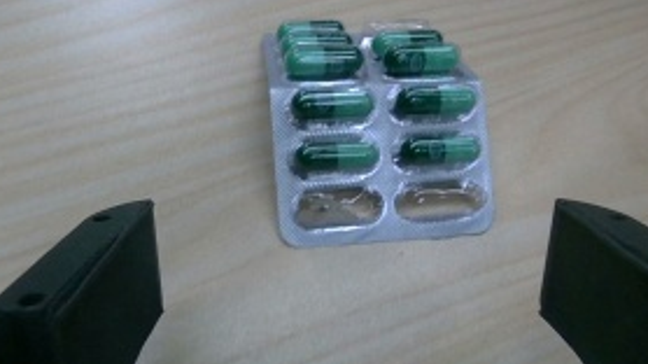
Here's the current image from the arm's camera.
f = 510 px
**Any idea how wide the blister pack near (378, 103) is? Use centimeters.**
It measures about 5.6 cm.

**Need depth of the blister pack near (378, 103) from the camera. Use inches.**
Around 5.2 in.

